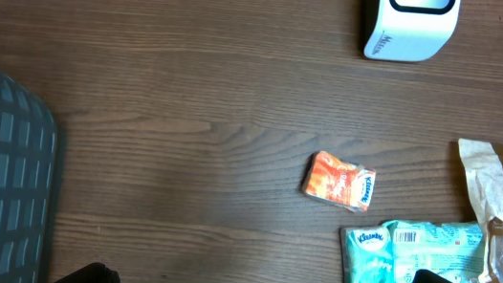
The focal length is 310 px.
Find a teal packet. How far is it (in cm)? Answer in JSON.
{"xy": [365, 242], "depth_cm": 34.6}
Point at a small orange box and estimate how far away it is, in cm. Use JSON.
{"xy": [339, 183], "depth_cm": 34.7}
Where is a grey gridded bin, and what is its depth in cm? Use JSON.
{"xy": [4, 119], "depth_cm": 23.9}
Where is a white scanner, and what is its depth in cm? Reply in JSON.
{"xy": [409, 24], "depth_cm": 33.4}
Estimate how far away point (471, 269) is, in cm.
34.6
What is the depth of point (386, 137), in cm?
38.7
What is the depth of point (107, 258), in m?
0.356
